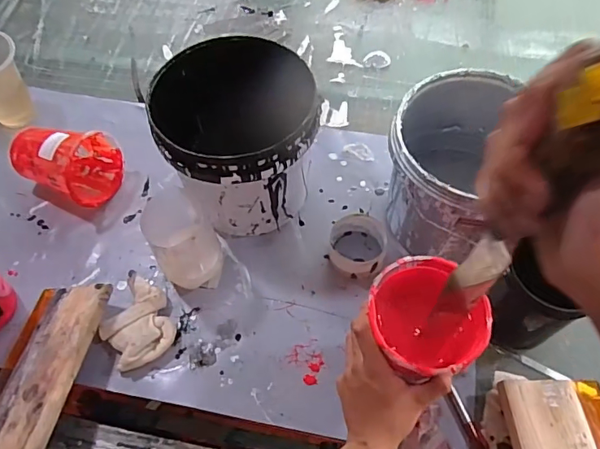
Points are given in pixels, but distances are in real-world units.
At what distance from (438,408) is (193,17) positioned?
84.7 cm

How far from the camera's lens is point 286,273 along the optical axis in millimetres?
704

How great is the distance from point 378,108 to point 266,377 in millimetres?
496

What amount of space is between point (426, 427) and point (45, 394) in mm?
449

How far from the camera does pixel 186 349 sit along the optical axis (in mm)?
649

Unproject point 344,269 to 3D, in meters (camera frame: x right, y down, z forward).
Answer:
(0.063, 0.064, 0.687)

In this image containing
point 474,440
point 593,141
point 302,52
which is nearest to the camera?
point 593,141

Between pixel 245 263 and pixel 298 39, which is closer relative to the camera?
pixel 245 263

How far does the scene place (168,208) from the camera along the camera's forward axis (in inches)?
25.81

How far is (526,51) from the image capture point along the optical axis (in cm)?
93.6

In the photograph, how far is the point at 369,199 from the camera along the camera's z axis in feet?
2.50

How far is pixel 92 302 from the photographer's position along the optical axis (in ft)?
2.05

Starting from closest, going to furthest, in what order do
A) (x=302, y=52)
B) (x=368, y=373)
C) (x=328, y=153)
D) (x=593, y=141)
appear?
1. (x=593, y=141)
2. (x=368, y=373)
3. (x=328, y=153)
4. (x=302, y=52)

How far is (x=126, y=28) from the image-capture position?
3.174 feet

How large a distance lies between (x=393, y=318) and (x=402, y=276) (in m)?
0.04

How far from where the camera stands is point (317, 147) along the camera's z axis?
2.661 feet

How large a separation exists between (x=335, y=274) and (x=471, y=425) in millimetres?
257

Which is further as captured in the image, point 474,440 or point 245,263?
point 245,263

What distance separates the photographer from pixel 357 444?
47.6 cm

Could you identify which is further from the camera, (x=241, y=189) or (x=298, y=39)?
(x=298, y=39)

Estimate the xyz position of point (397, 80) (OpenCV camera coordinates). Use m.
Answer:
(0.179, -0.264, 0.894)

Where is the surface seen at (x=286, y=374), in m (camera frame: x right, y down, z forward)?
(-0.018, 0.197, 0.632)

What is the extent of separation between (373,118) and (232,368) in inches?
18.86
